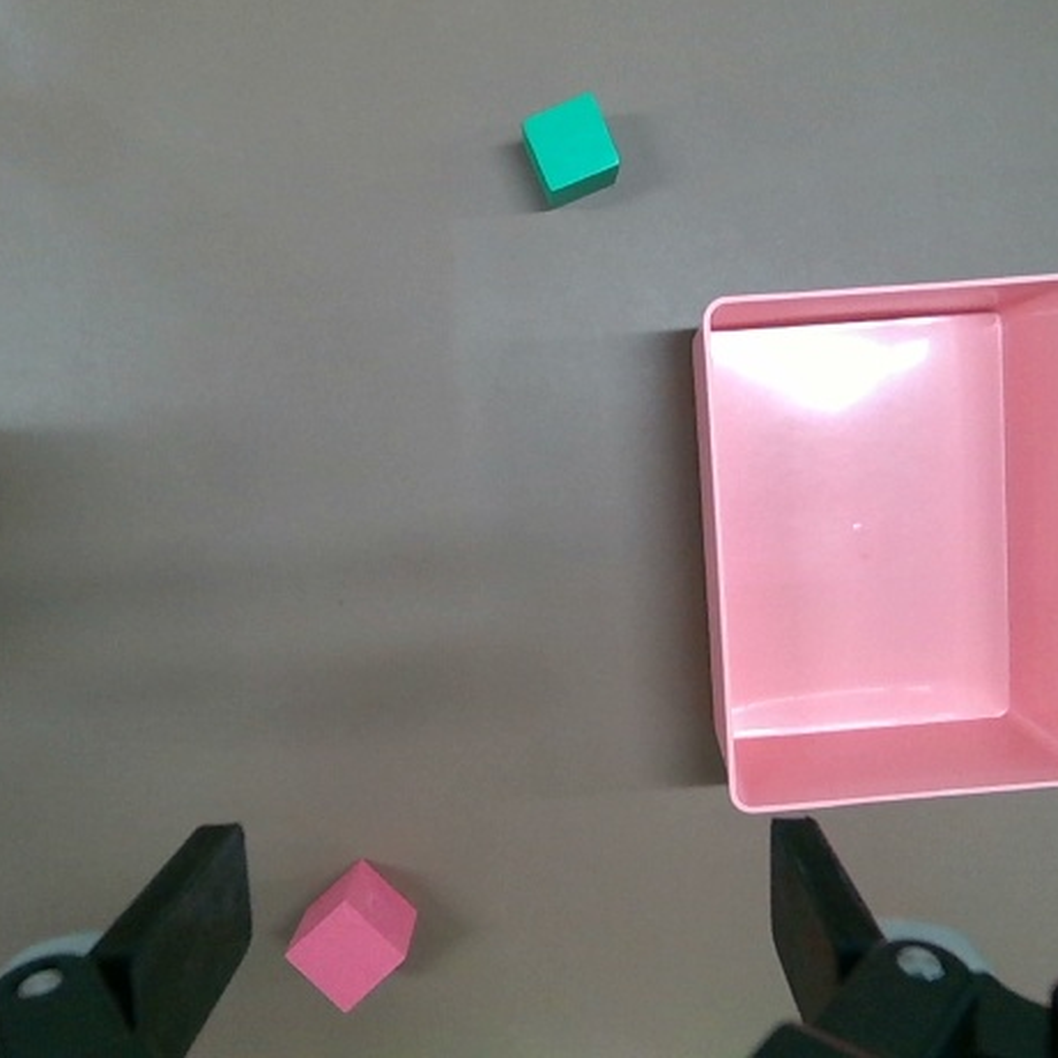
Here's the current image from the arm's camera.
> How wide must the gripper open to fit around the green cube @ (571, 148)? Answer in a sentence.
In reality, the green cube @ (571, 148) is 50 mm wide.
